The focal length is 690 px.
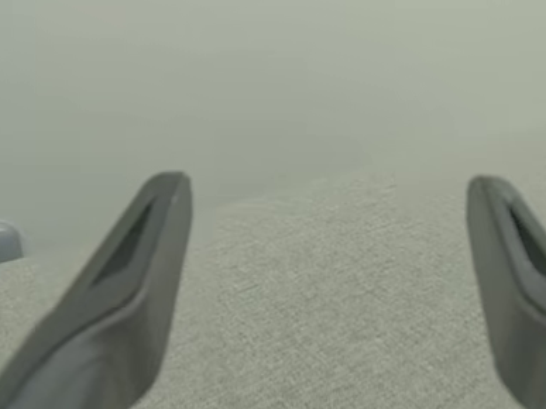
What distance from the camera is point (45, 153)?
0.625 metres

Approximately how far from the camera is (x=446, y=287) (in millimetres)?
303

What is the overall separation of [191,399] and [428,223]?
0.576 feet

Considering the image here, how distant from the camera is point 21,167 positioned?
2.031ft

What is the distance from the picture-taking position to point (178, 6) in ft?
2.084

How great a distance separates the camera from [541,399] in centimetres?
8.0

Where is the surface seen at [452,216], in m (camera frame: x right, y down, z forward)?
(0.097, 0.006, 0.370)

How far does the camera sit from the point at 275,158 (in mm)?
772

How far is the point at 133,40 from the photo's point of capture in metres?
0.626

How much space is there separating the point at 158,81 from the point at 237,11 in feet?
0.342

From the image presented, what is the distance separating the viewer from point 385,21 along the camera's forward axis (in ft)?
2.574

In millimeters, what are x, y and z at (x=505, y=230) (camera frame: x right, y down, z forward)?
(32, 3, 92)

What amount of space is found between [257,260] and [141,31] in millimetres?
369

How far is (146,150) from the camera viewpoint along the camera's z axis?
0.678 meters

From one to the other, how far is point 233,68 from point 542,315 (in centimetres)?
63.9

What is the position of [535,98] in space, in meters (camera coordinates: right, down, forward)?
(0.392, -0.160, 1.003)

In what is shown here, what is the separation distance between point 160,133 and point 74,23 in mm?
137
